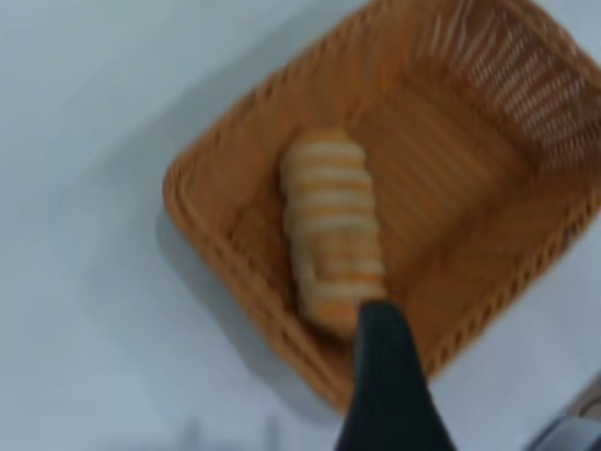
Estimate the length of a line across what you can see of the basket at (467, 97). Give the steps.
Real size: about 19.4 cm
Opposite edges: (299, 55), (515, 297)
Size in the image = sqrt((515 - 299)^2 + (297 - 55)^2) = 324 px
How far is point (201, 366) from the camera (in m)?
0.43
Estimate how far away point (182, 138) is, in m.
0.49
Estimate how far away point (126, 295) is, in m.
0.45
